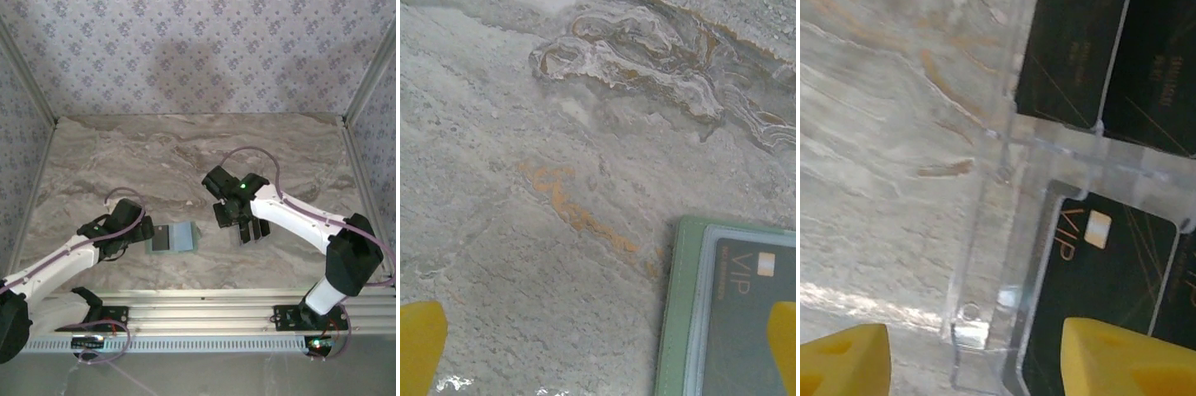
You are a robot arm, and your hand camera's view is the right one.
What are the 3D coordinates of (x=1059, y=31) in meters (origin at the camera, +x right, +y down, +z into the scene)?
(0.022, -0.059, 0.161)

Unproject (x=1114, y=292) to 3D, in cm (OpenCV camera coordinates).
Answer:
(3.6, 3.0, 14.9)

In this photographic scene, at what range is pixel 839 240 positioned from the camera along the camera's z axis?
0.641ft

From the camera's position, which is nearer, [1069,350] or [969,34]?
[1069,350]

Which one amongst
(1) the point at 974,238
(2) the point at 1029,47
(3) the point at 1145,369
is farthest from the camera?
(1) the point at 974,238

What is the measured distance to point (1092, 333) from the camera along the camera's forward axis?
0.086 meters

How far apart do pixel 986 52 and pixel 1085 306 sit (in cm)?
10.5

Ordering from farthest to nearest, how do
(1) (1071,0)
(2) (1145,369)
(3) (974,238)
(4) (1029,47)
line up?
(3) (974,238) → (4) (1029,47) → (1) (1071,0) → (2) (1145,369)

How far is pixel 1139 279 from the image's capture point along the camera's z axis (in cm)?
14.3

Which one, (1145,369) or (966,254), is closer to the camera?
(1145,369)

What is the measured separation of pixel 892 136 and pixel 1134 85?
0.097m

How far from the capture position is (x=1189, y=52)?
0.436 ft

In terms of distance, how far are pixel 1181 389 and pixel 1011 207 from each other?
0.129 metres

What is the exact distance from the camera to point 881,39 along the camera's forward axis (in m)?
0.180

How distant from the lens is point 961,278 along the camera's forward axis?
20.5 cm

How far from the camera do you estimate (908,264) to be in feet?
0.659

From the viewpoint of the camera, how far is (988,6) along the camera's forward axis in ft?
0.596

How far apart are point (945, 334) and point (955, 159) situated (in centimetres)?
7.9

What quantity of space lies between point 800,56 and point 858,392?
148 mm

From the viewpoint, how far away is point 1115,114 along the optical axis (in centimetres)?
15.0

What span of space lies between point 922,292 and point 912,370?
38mm

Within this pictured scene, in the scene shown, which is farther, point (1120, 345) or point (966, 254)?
point (966, 254)

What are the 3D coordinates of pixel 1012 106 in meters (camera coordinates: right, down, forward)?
(0.006, -0.038, 0.191)
